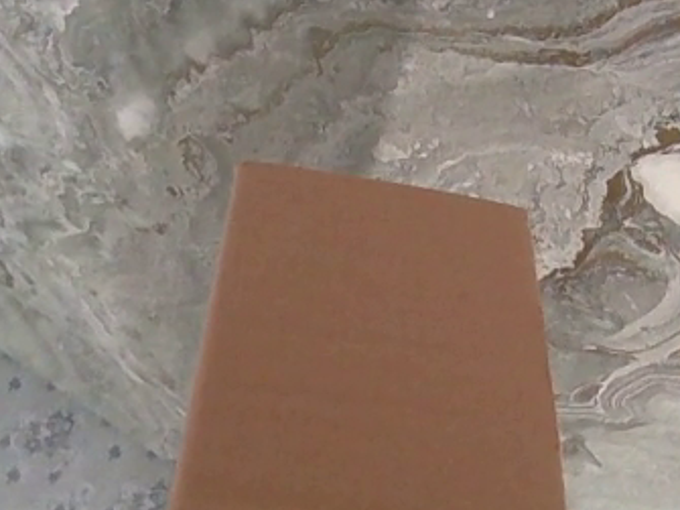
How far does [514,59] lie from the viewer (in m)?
0.17

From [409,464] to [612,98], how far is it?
4.23 inches

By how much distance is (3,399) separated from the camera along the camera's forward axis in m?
0.71

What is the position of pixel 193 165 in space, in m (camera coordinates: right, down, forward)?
(-0.050, -0.030, 0.278)

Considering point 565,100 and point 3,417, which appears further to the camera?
point 3,417

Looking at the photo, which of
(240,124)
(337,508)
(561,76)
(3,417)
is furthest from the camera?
(3,417)

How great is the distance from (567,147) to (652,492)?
146 mm

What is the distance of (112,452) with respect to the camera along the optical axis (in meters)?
0.69

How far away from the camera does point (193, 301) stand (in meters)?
0.37

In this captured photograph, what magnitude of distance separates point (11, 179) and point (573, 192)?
28.7cm

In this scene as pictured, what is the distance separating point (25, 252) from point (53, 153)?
13.8 centimetres

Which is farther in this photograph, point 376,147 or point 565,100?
point 376,147

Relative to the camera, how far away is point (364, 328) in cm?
9.7

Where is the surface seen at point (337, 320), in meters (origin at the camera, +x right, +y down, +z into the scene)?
(0.000, 0.008, 0.097)

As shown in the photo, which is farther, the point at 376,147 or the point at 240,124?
the point at 240,124

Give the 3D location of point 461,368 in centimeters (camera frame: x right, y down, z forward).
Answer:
(1.5, 1.4, 9.4)

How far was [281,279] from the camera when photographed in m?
0.10

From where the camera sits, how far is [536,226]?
205 millimetres

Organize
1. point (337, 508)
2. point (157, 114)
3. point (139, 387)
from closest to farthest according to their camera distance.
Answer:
point (337, 508)
point (157, 114)
point (139, 387)

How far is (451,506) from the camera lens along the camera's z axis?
0.275 feet

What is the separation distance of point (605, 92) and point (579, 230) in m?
0.04

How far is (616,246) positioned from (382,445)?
4.94 inches

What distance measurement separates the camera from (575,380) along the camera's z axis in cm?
24.2
